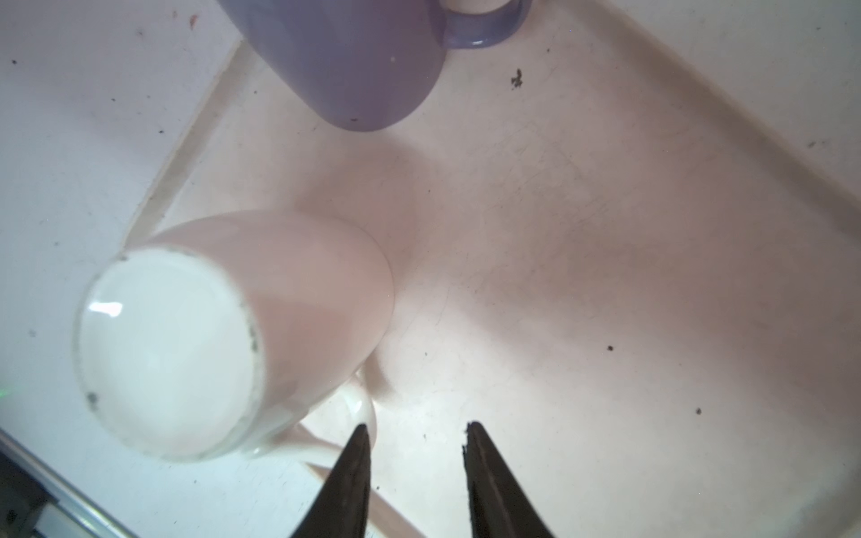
Prompt: Scanning the photo bottom row first and moving up, which gets encountered earlier, the white mug seen at column 231, row 320 or the purple mug seen at column 357, row 54?
Response: the white mug

Prompt: After a quarter turn to the left, which edge would the white mug seen at column 231, row 320 be closer to, the top or bottom?
Response: bottom

Prompt: If the robot was trying to centre the white mug seen at column 231, row 320, did its aim overshoot to the left?
Response: no

